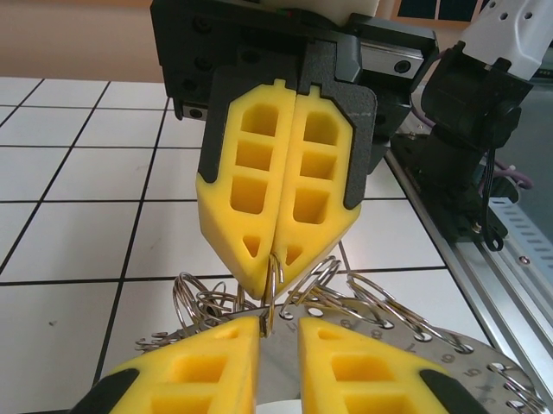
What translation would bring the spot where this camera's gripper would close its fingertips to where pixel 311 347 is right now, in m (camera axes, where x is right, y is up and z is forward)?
(0.007, 0.004, -0.020)

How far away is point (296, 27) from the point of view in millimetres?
112

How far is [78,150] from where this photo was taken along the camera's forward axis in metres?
0.41

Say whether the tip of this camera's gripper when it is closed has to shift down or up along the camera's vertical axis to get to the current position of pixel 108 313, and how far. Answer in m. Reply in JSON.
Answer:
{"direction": "down", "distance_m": 0.048}

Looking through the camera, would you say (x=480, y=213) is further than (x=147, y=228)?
Yes

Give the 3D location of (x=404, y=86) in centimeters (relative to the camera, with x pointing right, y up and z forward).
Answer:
(5.4, 5.0, 14.0)

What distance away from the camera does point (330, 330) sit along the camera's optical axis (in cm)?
8.2

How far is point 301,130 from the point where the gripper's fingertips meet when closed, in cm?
6.0

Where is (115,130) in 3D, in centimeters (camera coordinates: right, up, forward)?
(-21.2, 10.4, 45.2)

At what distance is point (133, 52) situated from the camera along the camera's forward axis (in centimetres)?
58.1

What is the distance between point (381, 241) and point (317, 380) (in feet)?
0.99

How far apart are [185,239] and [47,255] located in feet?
0.39

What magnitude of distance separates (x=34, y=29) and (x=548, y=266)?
0.78 meters

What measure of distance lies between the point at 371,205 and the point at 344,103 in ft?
0.96

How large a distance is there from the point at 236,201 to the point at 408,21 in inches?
24.96

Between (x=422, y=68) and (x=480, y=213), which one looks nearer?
(x=422, y=68)

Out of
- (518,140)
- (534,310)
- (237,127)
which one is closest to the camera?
(237,127)

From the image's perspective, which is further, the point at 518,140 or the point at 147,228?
the point at 518,140

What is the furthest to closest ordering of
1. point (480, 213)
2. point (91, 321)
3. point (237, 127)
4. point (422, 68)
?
point (480, 213), point (91, 321), point (422, 68), point (237, 127)

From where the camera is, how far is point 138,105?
0.51m

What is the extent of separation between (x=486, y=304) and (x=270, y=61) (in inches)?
11.78

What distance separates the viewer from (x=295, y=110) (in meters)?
0.11

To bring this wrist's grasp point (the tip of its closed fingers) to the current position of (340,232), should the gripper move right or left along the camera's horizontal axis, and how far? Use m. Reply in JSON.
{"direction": "right", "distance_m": 0.018}

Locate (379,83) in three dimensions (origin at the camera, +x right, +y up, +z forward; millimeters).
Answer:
(43, 52, 139)

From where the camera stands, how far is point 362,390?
0.195ft

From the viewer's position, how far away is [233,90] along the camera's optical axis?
0.10 metres

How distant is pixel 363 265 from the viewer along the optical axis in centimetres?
32.2
